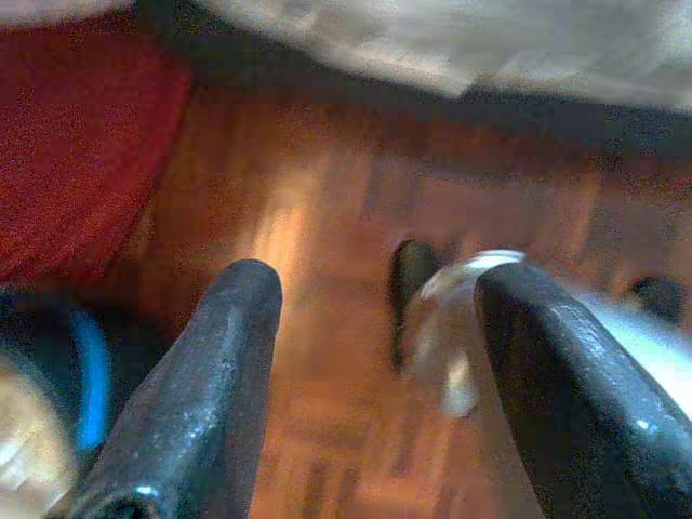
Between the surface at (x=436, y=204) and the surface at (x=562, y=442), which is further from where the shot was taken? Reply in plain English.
Ranking the surface at (x=562, y=442) and the surface at (x=436, y=204) by depth, the farther comes out as the surface at (x=436, y=204).

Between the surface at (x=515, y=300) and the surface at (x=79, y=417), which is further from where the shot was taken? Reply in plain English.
Ranking the surface at (x=79, y=417) and the surface at (x=515, y=300) by depth, the farther comes out as the surface at (x=79, y=417).

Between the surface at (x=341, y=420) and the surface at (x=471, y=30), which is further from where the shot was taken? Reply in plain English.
Ranking the surface at (x=471, y=30) and the surface at (x=341, y=420) by depth, the farther comes out as the surface at (x=341, y=420).

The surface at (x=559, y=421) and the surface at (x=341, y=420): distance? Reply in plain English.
A straight line from the surface at (x=559, y=421) to the surface at (x=341, y=420) would be 24.9 inches long.

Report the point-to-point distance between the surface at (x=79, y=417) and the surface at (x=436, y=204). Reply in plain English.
A straight line from the surface at (x=79, y=417) to the surface at (x=436, y=204) would be 19.5 inches long.

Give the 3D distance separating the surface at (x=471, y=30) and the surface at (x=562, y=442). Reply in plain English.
The actual distance between the surface at (x=471, y=30) and the surface at (x=562, y=442) is close to 12.0 inches.

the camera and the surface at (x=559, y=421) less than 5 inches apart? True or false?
true

